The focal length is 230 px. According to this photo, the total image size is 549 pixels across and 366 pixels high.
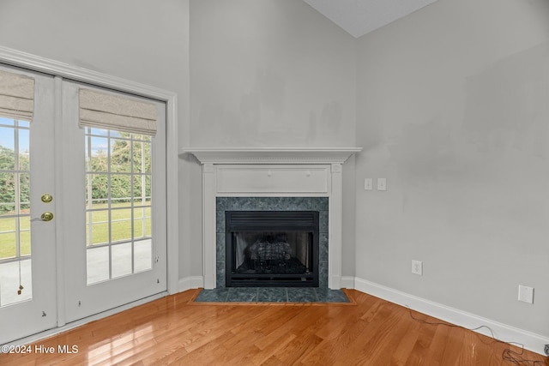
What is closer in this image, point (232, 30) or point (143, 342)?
point (143, 342)

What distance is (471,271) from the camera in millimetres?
1845

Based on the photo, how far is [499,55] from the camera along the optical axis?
1703 millimetres

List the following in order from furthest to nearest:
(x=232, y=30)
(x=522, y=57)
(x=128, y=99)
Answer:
1. (x=232, y=30)
2. (x=128, y=99)
3. (x=522, y=57)

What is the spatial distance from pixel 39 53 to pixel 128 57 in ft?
1.92

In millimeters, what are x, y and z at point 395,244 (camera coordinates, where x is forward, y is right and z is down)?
(2256, 1181, 605)

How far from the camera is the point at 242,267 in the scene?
8.57ft

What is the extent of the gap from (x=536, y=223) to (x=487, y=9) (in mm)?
1605

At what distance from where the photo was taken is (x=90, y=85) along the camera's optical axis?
1.91m

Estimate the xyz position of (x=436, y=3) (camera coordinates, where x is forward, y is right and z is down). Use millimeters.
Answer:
(1984, 1394, -1553)

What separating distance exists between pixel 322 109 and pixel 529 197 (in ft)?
5.83

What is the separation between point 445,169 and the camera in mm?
1954

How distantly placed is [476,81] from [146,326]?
3252 mm

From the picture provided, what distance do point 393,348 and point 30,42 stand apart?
3.32 metres

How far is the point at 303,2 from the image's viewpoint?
2.44 meters

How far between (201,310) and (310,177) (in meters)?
1.63

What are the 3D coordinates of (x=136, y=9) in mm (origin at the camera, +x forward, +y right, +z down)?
(2084, -1247, -1569)

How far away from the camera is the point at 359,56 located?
8.11ft

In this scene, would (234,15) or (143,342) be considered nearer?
(143,342)

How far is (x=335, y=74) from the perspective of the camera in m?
2.49

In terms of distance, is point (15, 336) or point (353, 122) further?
point (353, 122)

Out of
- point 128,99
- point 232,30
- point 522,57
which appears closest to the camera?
point 522,57

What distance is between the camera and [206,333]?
174 cm
